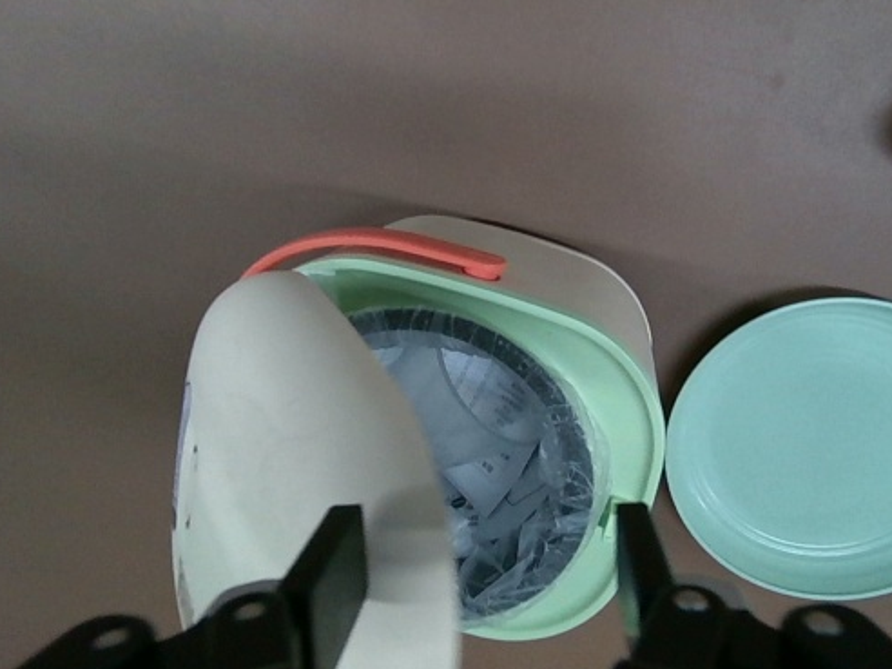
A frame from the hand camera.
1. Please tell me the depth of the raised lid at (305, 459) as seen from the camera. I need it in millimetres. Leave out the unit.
172
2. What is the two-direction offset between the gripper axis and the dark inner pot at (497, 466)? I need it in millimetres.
8 to the left / 43 down
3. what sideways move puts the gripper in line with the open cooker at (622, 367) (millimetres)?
41 to the right
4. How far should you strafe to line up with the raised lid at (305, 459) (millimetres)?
48 to the left
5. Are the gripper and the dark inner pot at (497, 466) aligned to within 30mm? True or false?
False.
